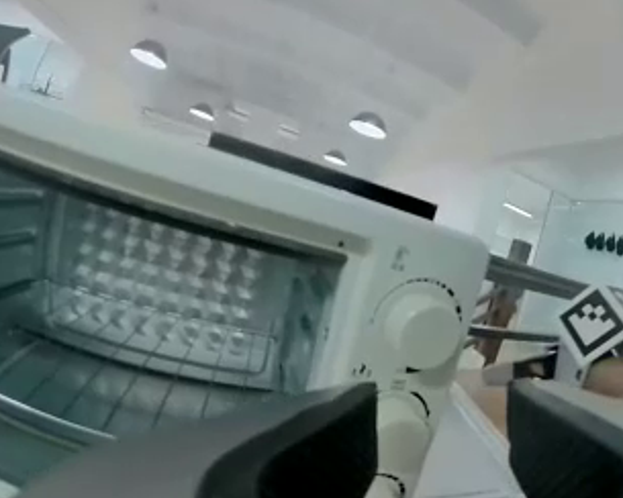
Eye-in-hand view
> distance from camera to the spot at pixel <446, 80>?
12.5 ft.
> Give the 3D distance separating the spot at pixel <321, 41> and the spot at pixel <446, 80>.
6.3 ft.
> How far is the spot at pixel <601, 264> beyond the spot at pixel <260, 284> as seen from the camera?
7.5 ft.
> Tell me how far into the scene the spot at pixel <195, 366> sits, measured from the camera.
1.3 ft.
> Between the spot at pixel <195, 366> and the spot at pixel <544, 150>, what's the distance?
9.5 ft.
> Need to know if the spot at pixel <321, 41> is further from the camera than the spot at pixel <544, 150>. (Y/N)
Y.
